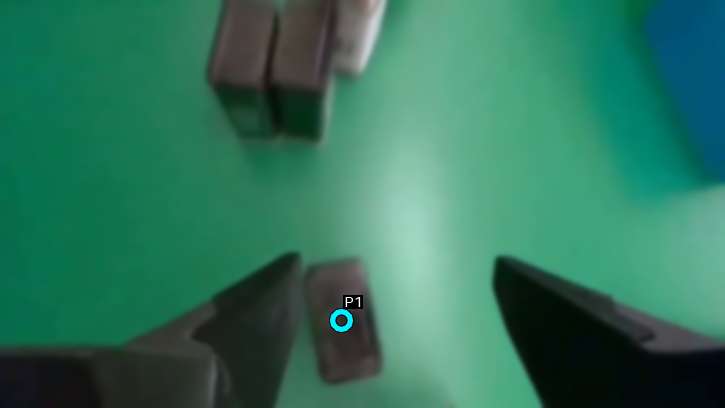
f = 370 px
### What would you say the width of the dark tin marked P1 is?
1.2 inches

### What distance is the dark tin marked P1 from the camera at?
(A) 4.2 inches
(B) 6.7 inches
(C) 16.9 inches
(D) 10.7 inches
B

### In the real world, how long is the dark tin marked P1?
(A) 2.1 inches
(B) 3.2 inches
A

